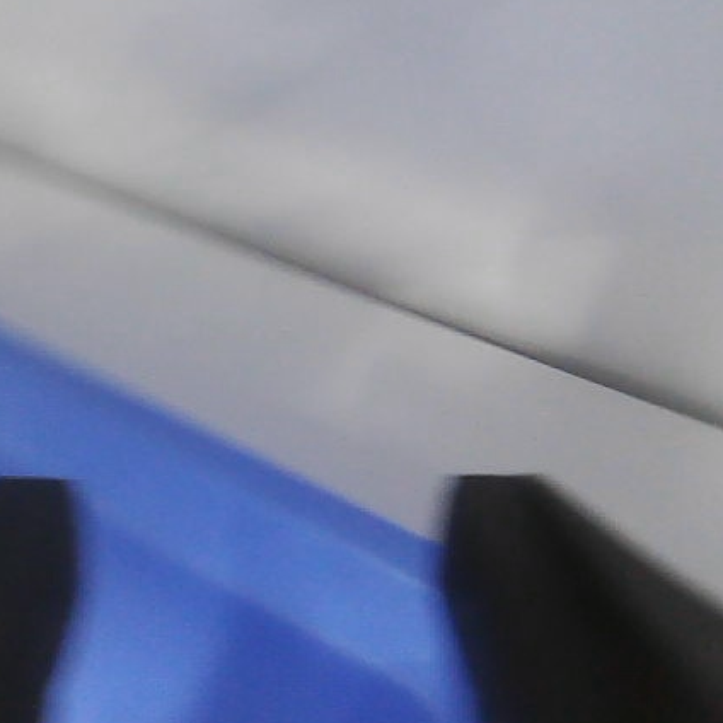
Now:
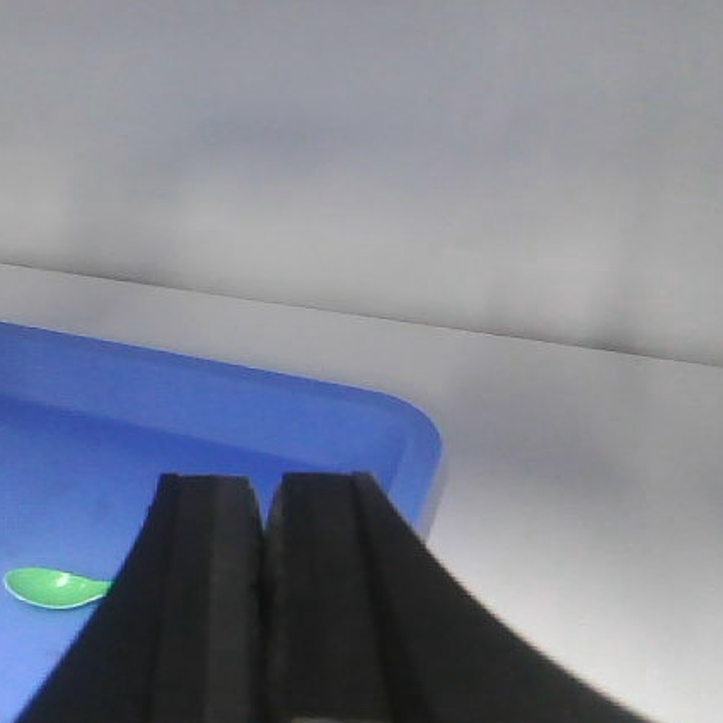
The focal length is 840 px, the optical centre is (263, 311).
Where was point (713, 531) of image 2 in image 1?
out of view
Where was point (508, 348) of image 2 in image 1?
[673, 450]
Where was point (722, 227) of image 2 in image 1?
out of view
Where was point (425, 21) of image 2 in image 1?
out of view
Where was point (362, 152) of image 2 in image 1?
[489, 121]
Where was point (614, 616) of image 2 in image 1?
out of view
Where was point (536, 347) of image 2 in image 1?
[716, 452]
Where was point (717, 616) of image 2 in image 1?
out of view
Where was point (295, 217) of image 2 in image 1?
[372, 200]
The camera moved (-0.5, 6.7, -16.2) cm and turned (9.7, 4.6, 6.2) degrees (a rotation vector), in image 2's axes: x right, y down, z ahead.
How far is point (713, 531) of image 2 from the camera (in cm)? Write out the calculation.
In image 1: out of view, so can't triangulate
Depth by eye ~ 33.7 cm
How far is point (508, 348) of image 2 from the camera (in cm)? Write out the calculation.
In image 1: (673, 450)
Lens distortion: small
Without the rotation = (673, 450) rotated by (-9.7, -4.6, -6.2) degrees = (626, 551)
Disparity in y = 551 - 348 = 203 px
Pixels from centre = 551 - 311 = 240 px
Depth = (focal length * move down - pixels from centre * move ahead) / disparity = (840 * 6.7 - 240 * (-16.2)) / 203 = (5628 - (-3888)) / 203 = 9516 / 203 = 46.9 cm
